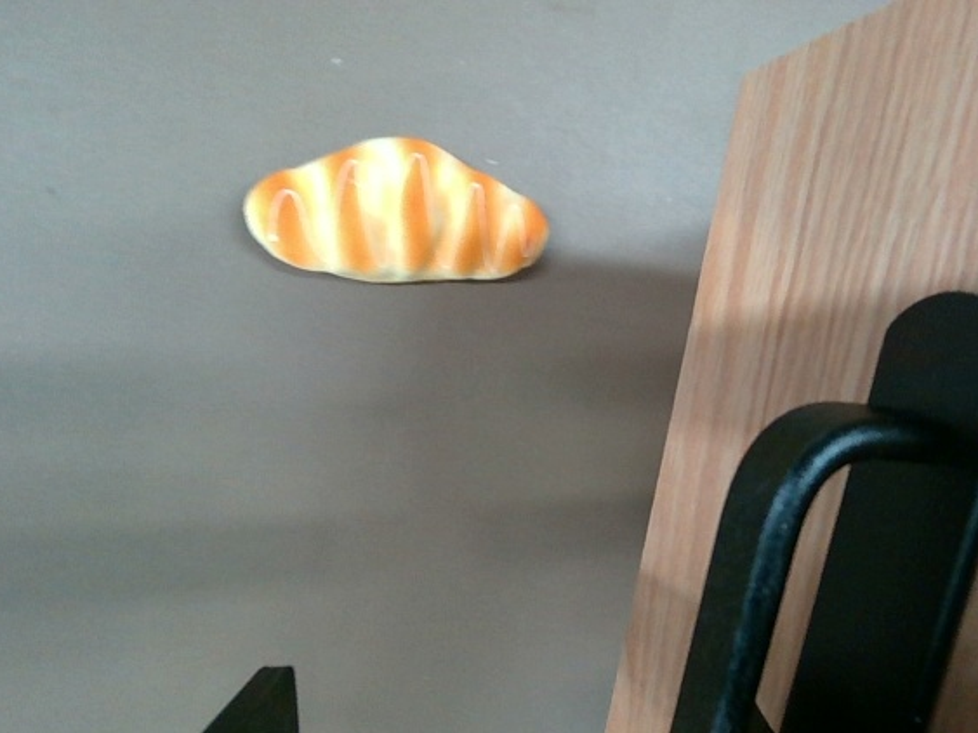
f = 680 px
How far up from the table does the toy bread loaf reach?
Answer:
1.5 in
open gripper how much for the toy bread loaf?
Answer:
2.4 in
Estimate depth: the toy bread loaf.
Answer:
11.4 in
